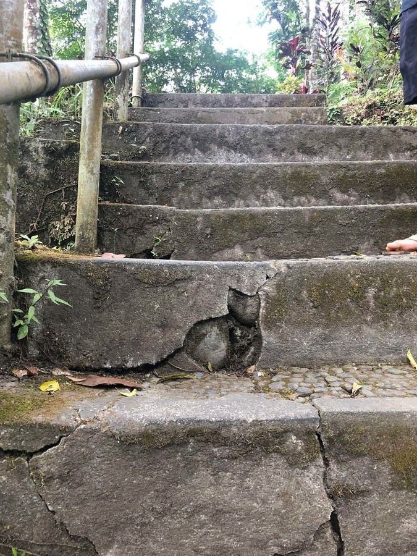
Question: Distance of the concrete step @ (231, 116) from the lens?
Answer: 16.3 ft

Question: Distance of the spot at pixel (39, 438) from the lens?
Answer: 6.3 ft

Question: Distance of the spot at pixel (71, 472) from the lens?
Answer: 6.3 ft

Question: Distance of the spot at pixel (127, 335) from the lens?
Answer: 7.9 ft

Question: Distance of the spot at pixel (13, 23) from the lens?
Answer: 7.2 ft

